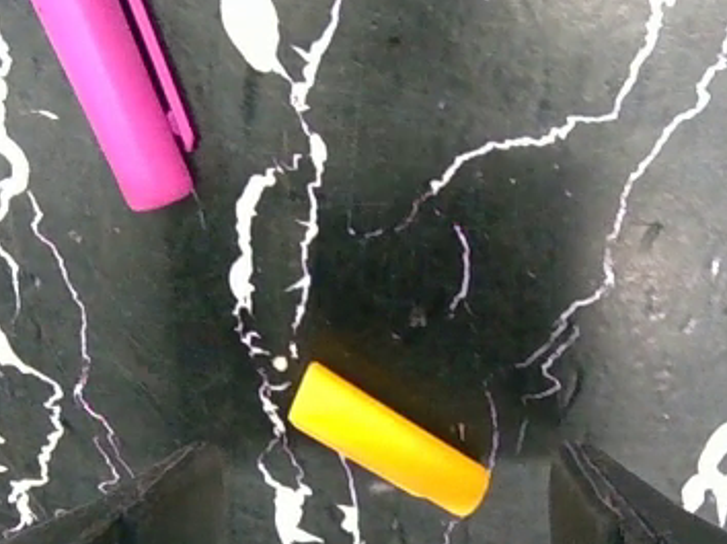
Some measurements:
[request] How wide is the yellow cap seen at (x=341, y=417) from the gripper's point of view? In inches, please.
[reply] ~0.5 in
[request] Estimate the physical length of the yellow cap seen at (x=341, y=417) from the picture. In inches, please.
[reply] ~1.6 in
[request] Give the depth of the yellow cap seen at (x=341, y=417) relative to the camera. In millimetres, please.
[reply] ~149 mm
